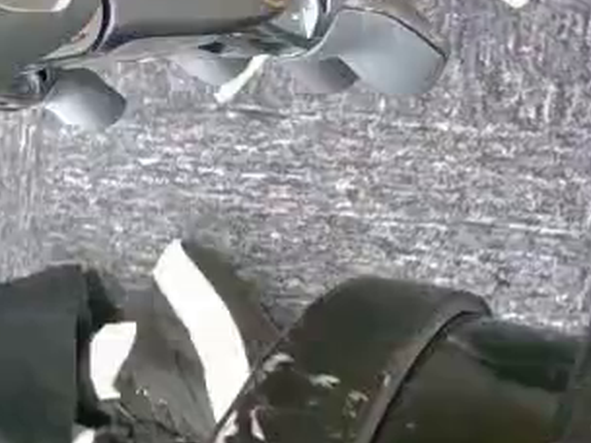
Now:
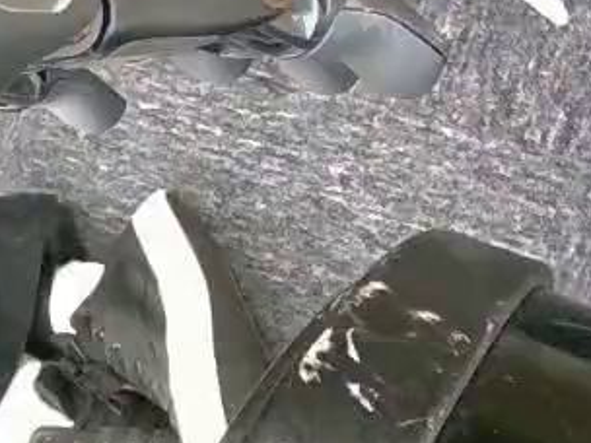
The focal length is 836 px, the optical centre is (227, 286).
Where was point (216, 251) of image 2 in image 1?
[242, 288]
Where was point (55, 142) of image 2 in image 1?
[69, 214]
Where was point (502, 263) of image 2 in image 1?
[411, 304]
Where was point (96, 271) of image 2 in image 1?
[130, 330]
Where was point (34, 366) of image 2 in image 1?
[87, 435]
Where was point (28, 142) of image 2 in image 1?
[43, 219]
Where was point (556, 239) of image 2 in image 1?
[573, 210]
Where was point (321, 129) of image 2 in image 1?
[319, 149]
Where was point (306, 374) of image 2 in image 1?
out of view
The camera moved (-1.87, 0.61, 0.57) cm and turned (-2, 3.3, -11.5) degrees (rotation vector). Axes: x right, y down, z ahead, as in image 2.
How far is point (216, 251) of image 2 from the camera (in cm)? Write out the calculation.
Same point in image 1: (242, 288)
Lens distortion: small
With the camera's turn undone = (242, 288) rotated by (2, -3.3, 11.5) degrees = (196, 257)
Disparity in x = 196 - 216 = -20 px
Pixels from centre = 196 - 227 = -31 px
Depth = (focal length × move right - pixels from centre × move ahead) / disparity = (836 × (-1.87) - (-31) × 0.57) / (-20) = (-1563.32 - (-17.67)) / (-20) = -1545.65 / (-20) = 77.3 cm
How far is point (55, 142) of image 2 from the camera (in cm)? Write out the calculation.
Same point in image 1: (69, 214)
Lens distortion: small
With the camera's turn undone = (69, 214) rotated by (2, -3.3, 11.5) degrees = (39, 148)
Disparity in x = 39 - 55 = -16 px
Pixels from centre = 39 - 227 = -188 px
Depth = (focal length × move right - pixels from centre × move ahead) / disparity = (836 × (-1.87) - (-188) × 0.57) / (-16) = (-1563.32 - (-107.16)) / (-16) = -1456.16 / (-16) = 91.0 cm
